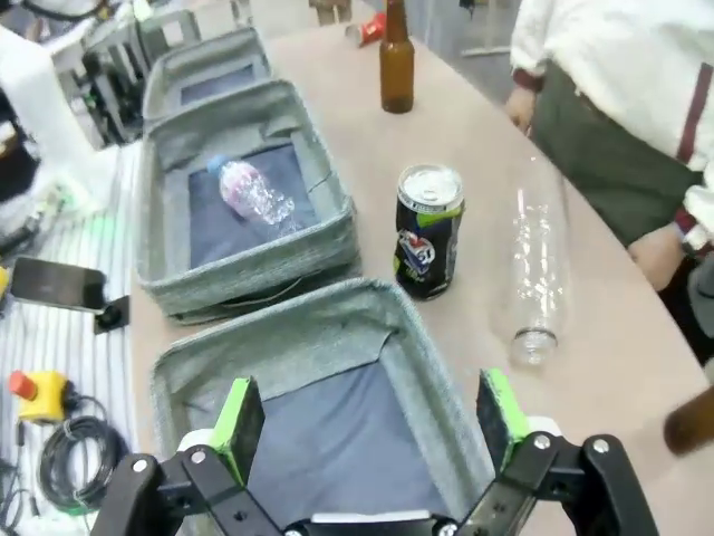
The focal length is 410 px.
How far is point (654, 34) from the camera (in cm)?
31.5
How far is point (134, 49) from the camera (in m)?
1.687
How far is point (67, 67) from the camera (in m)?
1.776
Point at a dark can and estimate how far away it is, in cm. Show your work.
Pixel: (427, 231)
Opposite edges: (396, 230), (457, 235)
Size in the image = √((457 - 396)² + (235 - 230)²) = 61 px
Real size ≈ 5.4 cm
Depth = focal length · real size / size in the image = 410 · 5.4 / 61 = 36.3 cm
